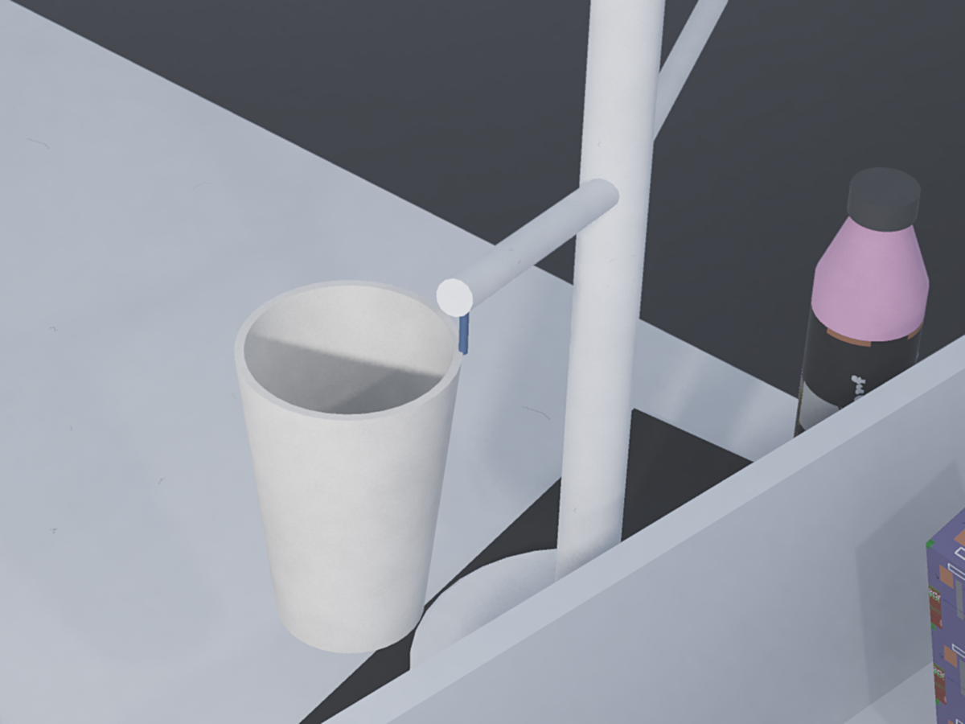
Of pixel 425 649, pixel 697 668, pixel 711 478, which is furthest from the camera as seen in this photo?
pixel 711 478

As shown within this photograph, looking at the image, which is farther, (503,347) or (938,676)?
(503,347)

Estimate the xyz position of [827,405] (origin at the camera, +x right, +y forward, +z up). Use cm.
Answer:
(15.4, 117.6, -2.0)

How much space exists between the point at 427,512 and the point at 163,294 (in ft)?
1.572

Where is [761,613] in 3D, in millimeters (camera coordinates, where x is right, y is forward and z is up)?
(105, 995, -95)

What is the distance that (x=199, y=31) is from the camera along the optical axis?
286.4 cm

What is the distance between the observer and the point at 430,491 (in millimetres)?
865

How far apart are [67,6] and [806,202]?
0.855 meters

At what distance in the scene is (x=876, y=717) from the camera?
1.096m

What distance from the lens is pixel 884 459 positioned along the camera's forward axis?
1003mm

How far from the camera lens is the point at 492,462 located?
1.226m

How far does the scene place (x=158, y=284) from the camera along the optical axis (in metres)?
1.328

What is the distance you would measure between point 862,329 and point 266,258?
1.132 ft

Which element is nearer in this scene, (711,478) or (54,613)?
(54,613)

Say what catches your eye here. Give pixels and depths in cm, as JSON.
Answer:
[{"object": "bottle", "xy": [864, 298], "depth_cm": 113.6}]

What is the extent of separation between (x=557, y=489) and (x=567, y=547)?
15.7 cm

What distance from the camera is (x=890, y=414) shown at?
989mm

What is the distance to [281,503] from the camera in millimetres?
859
